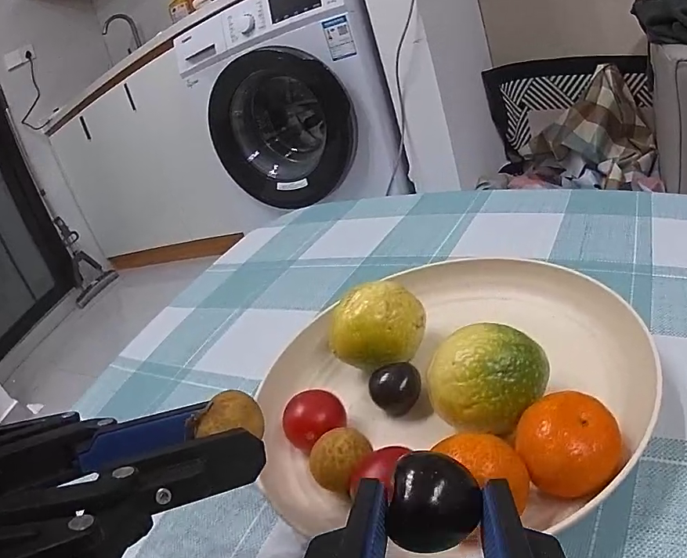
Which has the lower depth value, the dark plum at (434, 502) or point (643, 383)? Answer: The dark plum at (434, 502).
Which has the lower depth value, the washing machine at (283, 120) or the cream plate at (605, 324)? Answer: The cream plate.
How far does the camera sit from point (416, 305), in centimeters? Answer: Approx. 24.8 centimeters.
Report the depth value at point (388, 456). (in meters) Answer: Approx. 0.177 meters.
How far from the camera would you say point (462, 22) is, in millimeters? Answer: Approx. 1215 millimeters.
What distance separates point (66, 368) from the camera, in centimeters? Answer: Approx. 165.6 centimeters.
